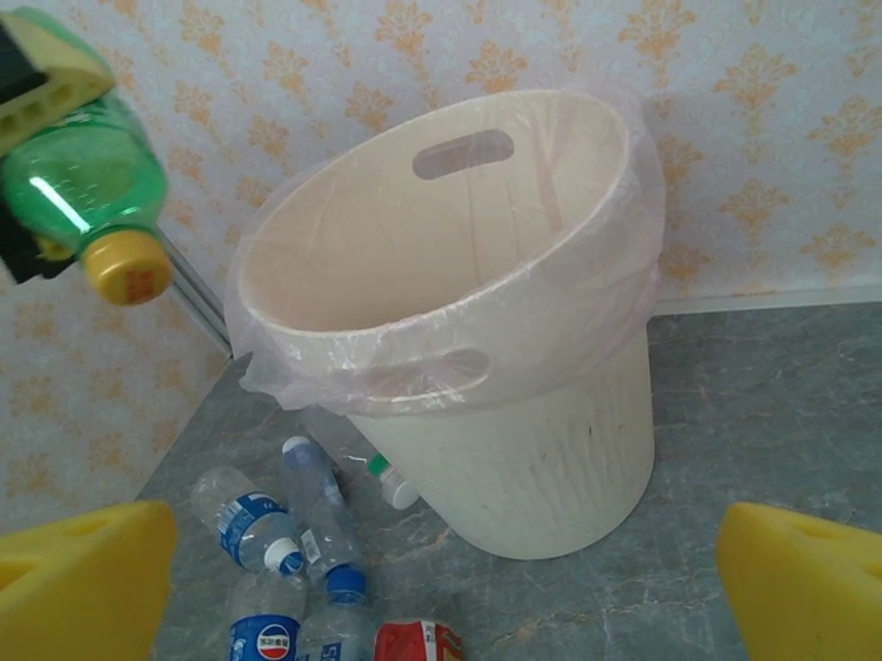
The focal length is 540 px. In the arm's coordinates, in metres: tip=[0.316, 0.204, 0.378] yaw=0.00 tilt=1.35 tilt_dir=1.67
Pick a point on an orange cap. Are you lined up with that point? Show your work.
Orange cap: at (127, 265)
Spot straight below the gripper: below the image
Offset right in the image ≈ -0.129 m
Offset up in the image ≈ 0.128 m
Image right, in the arm's axes = (cos(yaw), sin(yaw)) = (cos(0.00), sin(0.00)) = (1.000, 0.000)
Image up, in the arm's axes = (-sin(yaw), cos(yaw)) = (0.000, 1.000)
Move = offset right × image right + offset up × image up = -0.129 × (1.000, 0.000) + 0.128 × (0.000, 1.000) = (-0.129, 0.128) m
New position = tip + move = (0.316, 0.204) + (-0.129, 0.128) = (0.187, 0.332) m
Length of the move = √((-0.129)² + 0.128²) = 0.182 m
Lined up (within 0.02 m)? 0.182 ≥ 0.02, so no
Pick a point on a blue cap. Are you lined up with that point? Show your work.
Blue cap: at (347, 584)
Spot straight below the gripper: below the image
Offset right in the image ≈ -0.217 m
Offset up in the image ≈ 0.159 m
Image right, in the arm's axes = (cos(yaw), sin(yaw)) = (cos(0.00), sin(0.00)) = (1.000, 0.000)
Image up, in the arm's axes = (-sin(yaw), cos(yaw)) = (0.000, 1.000)
Move = offset right × image right + offset up × image up = -0.217 × (1.000, 0.000) + 0.159 × (0.000, 1.000) = (-0.217, 0.159) m
New position = tip + move = (0.316, 0.204) + (-0.217, 0.159) = (0.099, 0.363) m
Length of the move = √((-0.217)² + 0.159²) = 0.269 m
Lined up (within 0.02 m)? 0.269 ≥ 0.02, so no
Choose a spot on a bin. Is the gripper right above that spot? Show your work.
Bin: at (445, 288)
Spot straight below the gripper: below the image
Offset right in the image ≈ -0.085 m
Offset up in the image ≈ 0.378 m
Image right, in the arm's axes = (cos(yaw), sin(yaw)) = (cos(0.00), sin(0.00)) = (1.000, 0.000)
Image up, in the arm's axes = (-sin(yaw), cos(yaw)) = (0.000, 1.000)
Move = offset right × image right + offset up × image up = -0.085 × (1.000, 0.000) + 0.378 × (0.000, 1.000) = (-0.085, 0.378) m
New position = tip + move = (0.316, 0.204) + (-0.085, 0.378) = (0.231, 0.582) m
Length of the move = √((-0.085)² + 0.378²) = 0.387 m
Lined up (within 0.02 m)? 0.387 ≥ 0.02, so no
